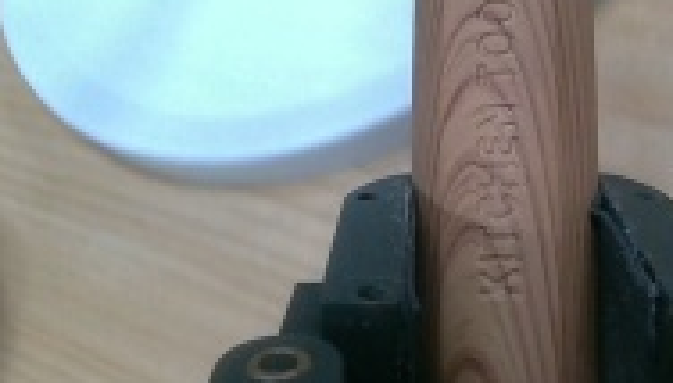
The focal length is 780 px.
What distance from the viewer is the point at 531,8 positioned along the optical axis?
94 mm

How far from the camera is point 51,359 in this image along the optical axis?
0.20 meters

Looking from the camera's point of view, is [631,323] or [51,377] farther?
[51,377]

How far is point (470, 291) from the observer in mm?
90

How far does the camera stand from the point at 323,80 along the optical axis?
183 mm

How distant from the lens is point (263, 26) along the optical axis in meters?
0.20

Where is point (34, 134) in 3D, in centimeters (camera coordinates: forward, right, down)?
(23.7, -8.4, -1.6)

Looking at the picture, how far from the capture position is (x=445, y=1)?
98mm

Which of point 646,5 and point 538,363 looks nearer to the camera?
point 538,363

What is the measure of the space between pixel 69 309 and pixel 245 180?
0.06 metres

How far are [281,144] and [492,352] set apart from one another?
0.10 meters

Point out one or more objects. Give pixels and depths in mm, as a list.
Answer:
- wood-grain handle [506,148]: 92 mm

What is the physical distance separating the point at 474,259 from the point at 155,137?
0.409 feet

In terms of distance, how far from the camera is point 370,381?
3.02 inches

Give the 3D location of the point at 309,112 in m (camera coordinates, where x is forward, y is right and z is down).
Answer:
(0.180, -0.005, -0.018)

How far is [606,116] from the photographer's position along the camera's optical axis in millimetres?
158

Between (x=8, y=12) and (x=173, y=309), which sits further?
(x=8, y=12)

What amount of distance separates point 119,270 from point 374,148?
0.242 ft
